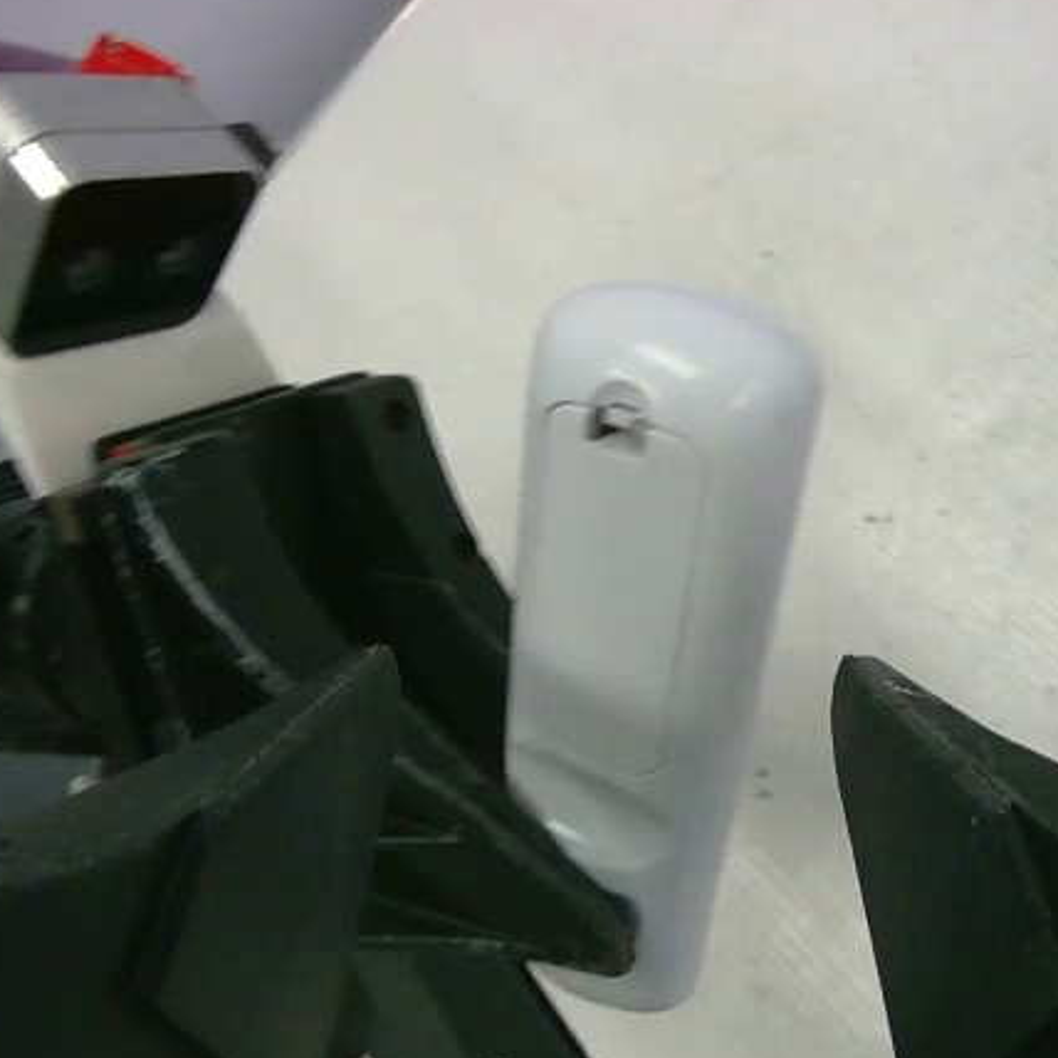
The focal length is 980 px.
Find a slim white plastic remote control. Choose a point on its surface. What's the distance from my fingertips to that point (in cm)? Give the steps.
Where the fingertips would meet: at (610, 675), depth ~ 14.9 cm
Slim white plastic remote control: at (671, 426), depth ~ 13.5 cm
Forward = object depth - fingertip depth = 13.5 - 14.9 = -1.4 cm
Right of the fingertips ~ 0.9 cm
Down from the fingertips ~ -3.6 cm
Total distance = sqrt(forward**2 + right**2 + down**2) = sqrt((-1.4)**2 + 0.9**2 + (-3.6)**2) = 4.0 cm
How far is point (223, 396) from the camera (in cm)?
20.5
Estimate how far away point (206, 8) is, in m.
0.545
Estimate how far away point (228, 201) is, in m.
0.176
